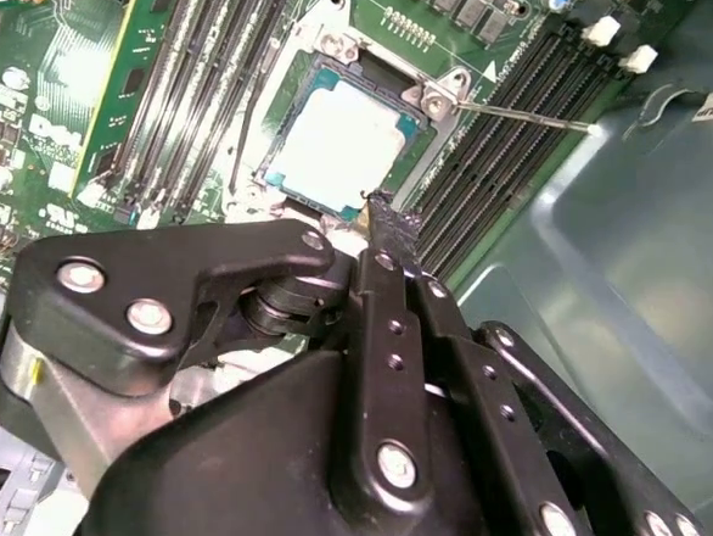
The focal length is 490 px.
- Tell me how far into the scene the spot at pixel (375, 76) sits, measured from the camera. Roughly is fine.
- Roughly 0.19 m.
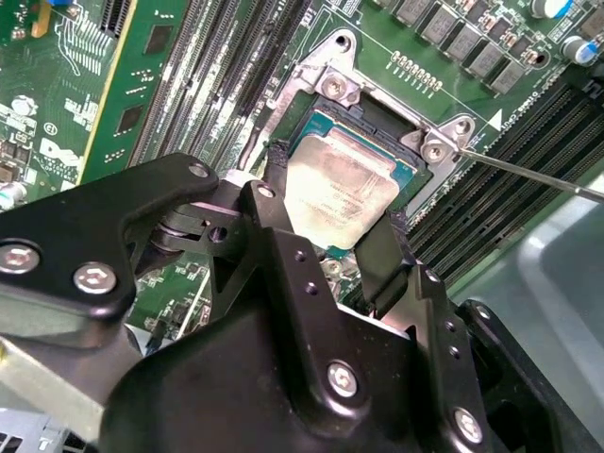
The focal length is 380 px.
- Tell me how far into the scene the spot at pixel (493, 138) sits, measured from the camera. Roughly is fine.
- Roughly 0.15 m.
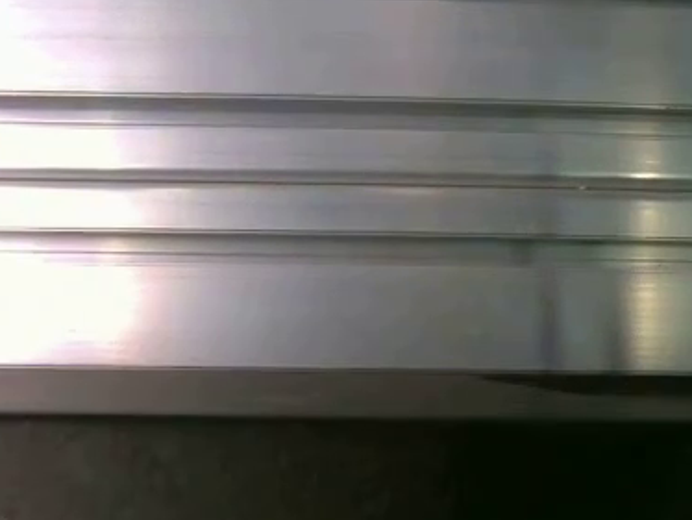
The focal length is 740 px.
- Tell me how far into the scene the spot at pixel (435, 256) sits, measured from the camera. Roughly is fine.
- Roughly 0.22 m.
